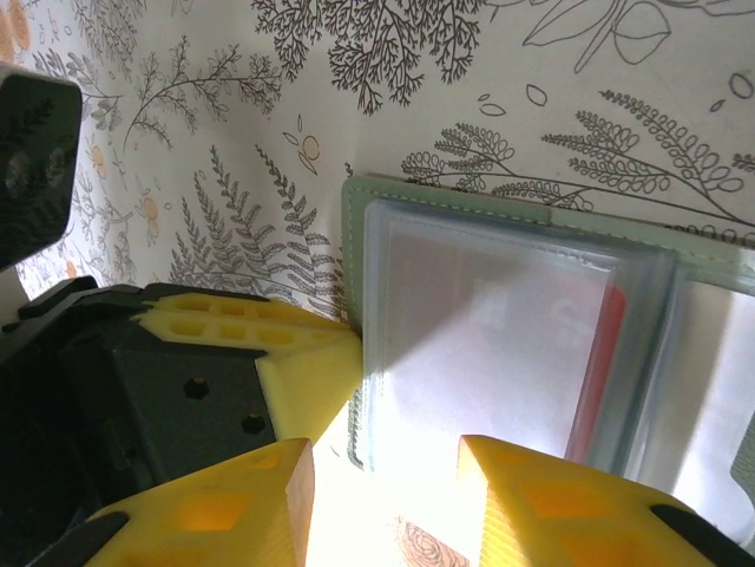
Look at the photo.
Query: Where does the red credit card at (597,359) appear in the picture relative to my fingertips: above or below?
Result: Above.
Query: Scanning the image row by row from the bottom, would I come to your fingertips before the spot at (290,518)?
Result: No.
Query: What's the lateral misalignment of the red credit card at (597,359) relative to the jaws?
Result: Right: 4.2 cm.
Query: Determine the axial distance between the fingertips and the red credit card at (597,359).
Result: Approximately 0.7 cm.
